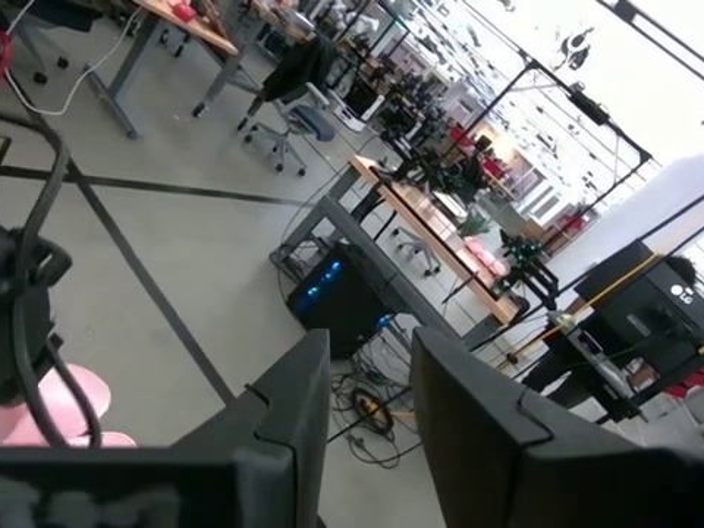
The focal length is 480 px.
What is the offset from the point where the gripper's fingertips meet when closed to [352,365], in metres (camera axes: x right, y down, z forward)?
(-0.006, 0.563, 2.604)

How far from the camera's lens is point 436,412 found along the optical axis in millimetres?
87

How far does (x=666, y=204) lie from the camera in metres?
2.93

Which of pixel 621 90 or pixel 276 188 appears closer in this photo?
pixel 621 90

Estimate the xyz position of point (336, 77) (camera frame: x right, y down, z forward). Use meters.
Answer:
(-0.149, -1.686, 4.283)

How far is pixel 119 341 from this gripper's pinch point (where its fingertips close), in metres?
1.83

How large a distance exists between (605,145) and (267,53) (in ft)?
9.80

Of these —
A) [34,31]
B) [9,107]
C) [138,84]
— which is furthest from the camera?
[138,84]

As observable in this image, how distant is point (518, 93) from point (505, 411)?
3402 mm

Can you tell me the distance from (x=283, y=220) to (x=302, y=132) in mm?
1257

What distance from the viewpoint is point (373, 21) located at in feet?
13.18

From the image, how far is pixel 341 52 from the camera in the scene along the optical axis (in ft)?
13.74

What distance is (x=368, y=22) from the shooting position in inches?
158.91

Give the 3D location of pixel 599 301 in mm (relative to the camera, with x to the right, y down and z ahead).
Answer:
(1169, 179, 2323)

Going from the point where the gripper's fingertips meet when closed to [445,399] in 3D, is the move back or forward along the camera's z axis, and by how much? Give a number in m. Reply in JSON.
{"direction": "back", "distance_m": 0.028}

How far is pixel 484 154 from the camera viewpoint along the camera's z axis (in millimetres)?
3202

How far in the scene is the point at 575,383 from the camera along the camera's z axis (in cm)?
257.0

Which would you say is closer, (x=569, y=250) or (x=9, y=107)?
(x=9, y=107)

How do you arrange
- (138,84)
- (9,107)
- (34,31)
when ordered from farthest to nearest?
(138,84) > (34,31) > (9,107)

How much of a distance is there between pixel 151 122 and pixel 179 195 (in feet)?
2.58

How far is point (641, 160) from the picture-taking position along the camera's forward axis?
280.1 cm

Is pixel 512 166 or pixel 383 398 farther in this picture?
pixel 512 166

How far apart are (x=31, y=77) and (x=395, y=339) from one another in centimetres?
252.2

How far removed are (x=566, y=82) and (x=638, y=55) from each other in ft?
1.39

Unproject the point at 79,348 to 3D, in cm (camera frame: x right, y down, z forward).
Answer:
(-93.6, 29.0, 156.0)

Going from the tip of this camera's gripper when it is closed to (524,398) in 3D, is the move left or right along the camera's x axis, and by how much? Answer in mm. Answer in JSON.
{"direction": "right", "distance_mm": 22}

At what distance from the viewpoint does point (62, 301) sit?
1646mm
